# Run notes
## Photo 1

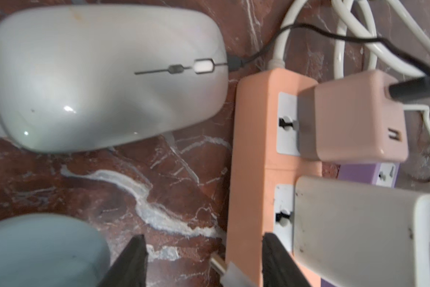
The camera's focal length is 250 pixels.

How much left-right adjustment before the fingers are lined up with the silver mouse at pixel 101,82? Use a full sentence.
With respect to the gripper tips, the lateral displacement of the silver mouse at pixel 101,82 is 42 millimeters to the left.
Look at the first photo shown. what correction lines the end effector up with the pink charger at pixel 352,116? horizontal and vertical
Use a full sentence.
Aligning the claw with the pink charger at pixel 352,116 in the tool frame takes 73 millimeters to the right and 30 millimeters up.
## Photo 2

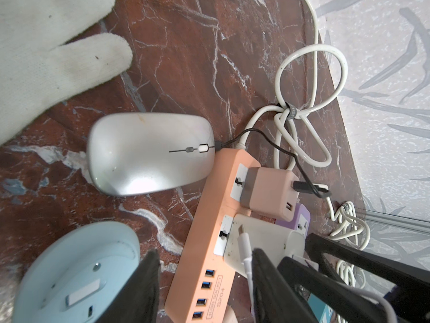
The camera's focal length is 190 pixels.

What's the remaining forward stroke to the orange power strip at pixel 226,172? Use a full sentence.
Depth-wise, along the approach, the orange power strip at pixel 226,172 lies in front of the fingers by 99 millimeters.
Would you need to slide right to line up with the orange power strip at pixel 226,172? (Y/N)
Y
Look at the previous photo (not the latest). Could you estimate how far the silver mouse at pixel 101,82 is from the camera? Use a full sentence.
In camera coordinates, the silver mouse at pixel 101,82 has a depth of 100 millimeters.
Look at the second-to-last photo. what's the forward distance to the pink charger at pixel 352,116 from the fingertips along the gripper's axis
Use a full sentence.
The along-axis distance from the fingertips to the pink charger at pixel 352,116 works out to 43 millimeters.
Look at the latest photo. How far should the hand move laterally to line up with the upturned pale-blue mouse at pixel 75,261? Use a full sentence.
The arm's lateral step to align the jaws with the upturned pale-blue mouse at pixel 75,261 is 61 millimeters to the left.
